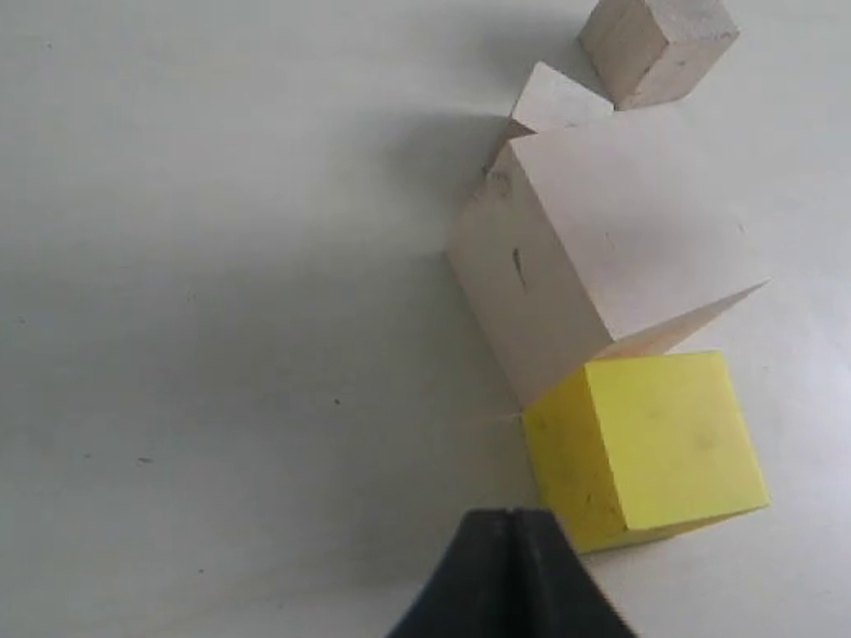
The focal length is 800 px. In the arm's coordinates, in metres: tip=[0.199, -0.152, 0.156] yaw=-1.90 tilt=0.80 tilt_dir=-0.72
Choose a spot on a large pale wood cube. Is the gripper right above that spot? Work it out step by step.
Large pale wood cube: pixel (601, 244)
Going straight down, the gripper lands at: (320, 626)
Gap right in the picture ≈ 0.072 m
Gap up in the picture ≈ 0.123 m
Picture right, in the arm's axes = (cos(yaw), sin(yaw)) = (cos(-1.90), sin(-1.90)) = (-0.323, -0.946)
Picture up, in the arm's axes = (-sin(yaw), cos(yaw)) = (0.946, -0.323)
Move = gap right × picture right + gap up × picture up = 0.072 × (-0.323, -0.946) + 0.123 × (0.946, -0.323) = (0.093, -0.108) m
Goal = tip + move = (0.199, -0.152) + (0.093, -0.108) = (0.292, -0.260) m
Length of the move = √(0.093² + (-0.108)²) = 0.143 m
Lined up (within 0.02 m)? 0.143 ≥ 0.02, so no
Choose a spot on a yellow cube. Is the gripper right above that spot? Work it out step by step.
Yellow cube: pixel (637, 440)
Going straight down, the gripper lands at: (320, 626)
Gap right in the picture ≈ 0.092 m
Gap up in the picture ≈ 0.059 m
Picture right, in the arm's axes = (cos(yaw), sin(yaw)) = (cos(-1.90), sin(-1.90)) = (-0.323, -0.946)
Picture up, in the arm's axes = (-sin(yaw), cos(yaw)) = (0.946, -0.323)
Move = gap right × picture right + gap up × picture up = 0.092 × (-0.323, -0.946) + 0.059 × (0.946, -0.323) = (0.026, -0.106) m
Goal = tip + move = (0.199, -0.152) + (0.026, -0.106) = (0.225, -0.258) m
Length of the move = √(0.026² + (-0.106)²) = 0.109 m
Lined up (within 0.02 m)? 0.109 ≥ 0.02, so no
